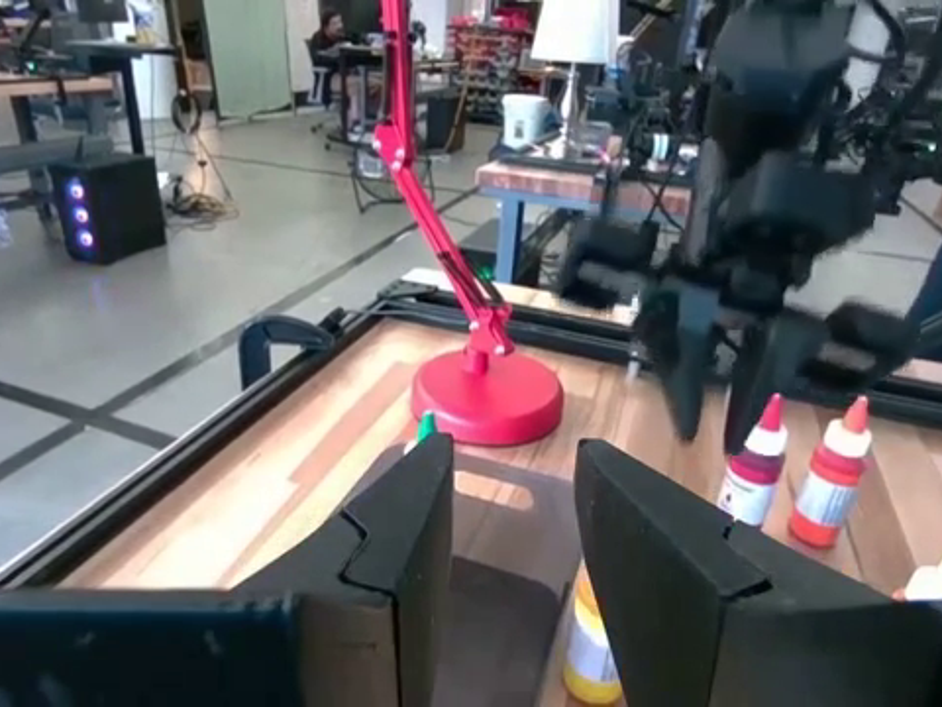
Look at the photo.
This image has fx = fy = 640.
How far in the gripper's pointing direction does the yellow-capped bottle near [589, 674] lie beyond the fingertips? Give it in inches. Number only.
6.7
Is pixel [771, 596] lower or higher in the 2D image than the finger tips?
lower
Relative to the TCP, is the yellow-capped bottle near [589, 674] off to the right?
yes
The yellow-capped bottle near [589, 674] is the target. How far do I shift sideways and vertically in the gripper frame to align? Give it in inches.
2.2 to the right / 8.8 down
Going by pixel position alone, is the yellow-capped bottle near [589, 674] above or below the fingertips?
below
